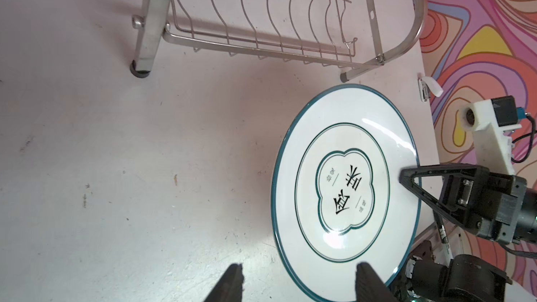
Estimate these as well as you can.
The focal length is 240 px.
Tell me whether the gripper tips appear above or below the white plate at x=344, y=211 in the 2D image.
below
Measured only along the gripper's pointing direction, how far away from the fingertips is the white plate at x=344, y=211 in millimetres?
130
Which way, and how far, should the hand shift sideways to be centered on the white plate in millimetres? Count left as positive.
-48
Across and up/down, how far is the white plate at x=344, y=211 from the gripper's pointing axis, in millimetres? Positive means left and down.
-48, 84
